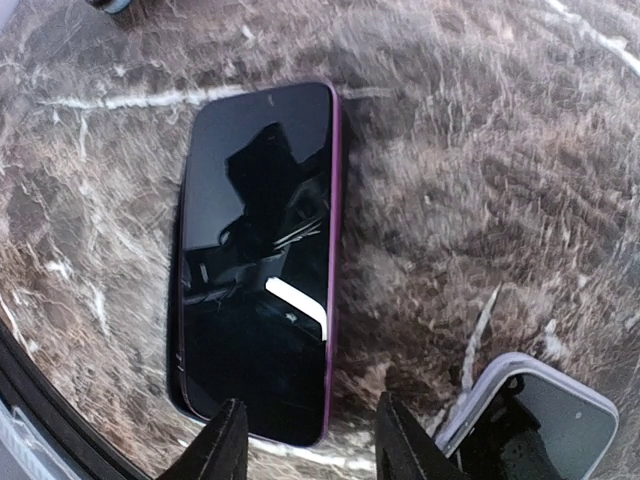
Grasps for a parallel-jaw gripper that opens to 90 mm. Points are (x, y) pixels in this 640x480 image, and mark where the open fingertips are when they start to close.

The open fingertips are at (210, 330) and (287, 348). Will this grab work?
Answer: No

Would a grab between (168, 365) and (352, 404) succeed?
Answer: No

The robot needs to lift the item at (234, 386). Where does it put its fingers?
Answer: [[167, 262], [357, 276]]

